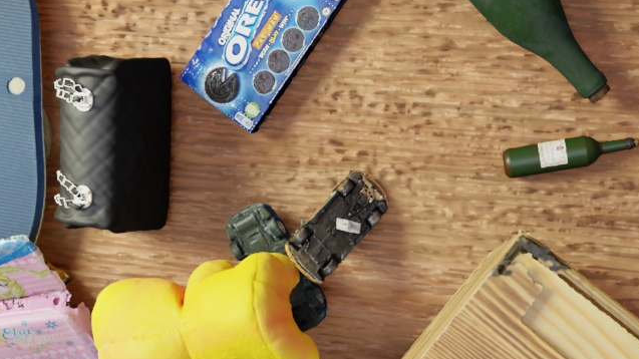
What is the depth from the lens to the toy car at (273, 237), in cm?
80.7
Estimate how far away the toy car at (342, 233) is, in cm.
78.3
